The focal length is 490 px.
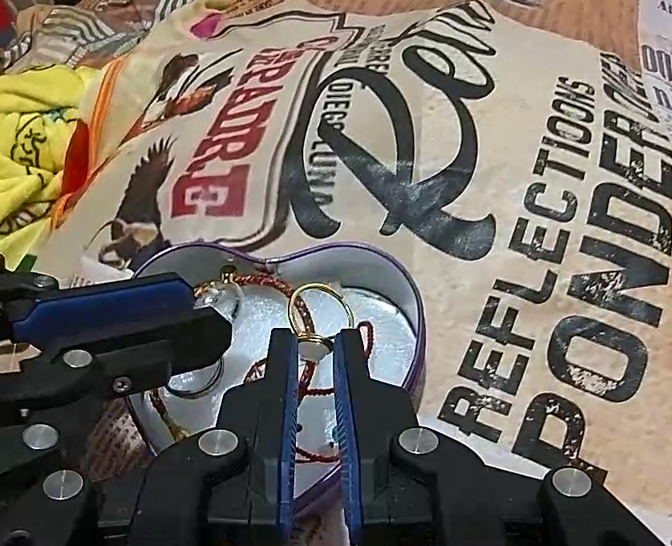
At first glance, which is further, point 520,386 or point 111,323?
point 520,386

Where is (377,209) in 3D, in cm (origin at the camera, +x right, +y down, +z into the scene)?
(1.8, -2.7, 20.9)

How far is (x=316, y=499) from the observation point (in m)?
0.14

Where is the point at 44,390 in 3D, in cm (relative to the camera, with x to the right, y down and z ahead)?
(-6.2, 2.7, 9.2)

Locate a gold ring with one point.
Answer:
(313, 315)

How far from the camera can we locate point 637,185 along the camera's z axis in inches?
7.52

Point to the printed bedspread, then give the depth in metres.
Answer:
[561,175], 0.197 metres

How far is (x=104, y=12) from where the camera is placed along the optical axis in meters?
0.77

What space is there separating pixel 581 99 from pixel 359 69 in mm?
122

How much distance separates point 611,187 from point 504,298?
73 millimetres

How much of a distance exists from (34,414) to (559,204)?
0.20 m

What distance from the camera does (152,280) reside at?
0.14 meters

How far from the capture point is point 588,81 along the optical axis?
0.823ft

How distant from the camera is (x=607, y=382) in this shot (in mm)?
163

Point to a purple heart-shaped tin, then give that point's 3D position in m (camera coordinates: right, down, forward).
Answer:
[413,329], at (0.024, 0.018, 0.153)

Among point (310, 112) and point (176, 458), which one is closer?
point (176, 458)

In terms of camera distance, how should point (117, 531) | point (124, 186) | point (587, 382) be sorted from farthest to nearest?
1. point (124, 186)
2. point (587, 382)
3. point (117, 531)

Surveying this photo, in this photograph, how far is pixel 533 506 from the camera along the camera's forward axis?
71 millimetres

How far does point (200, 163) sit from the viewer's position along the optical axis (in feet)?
0.76

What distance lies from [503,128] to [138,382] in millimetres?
186
